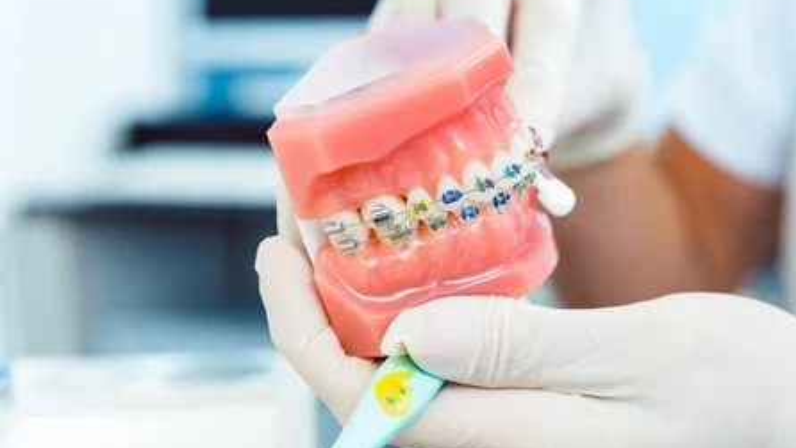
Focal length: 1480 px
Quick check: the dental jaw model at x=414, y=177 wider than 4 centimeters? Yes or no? yes
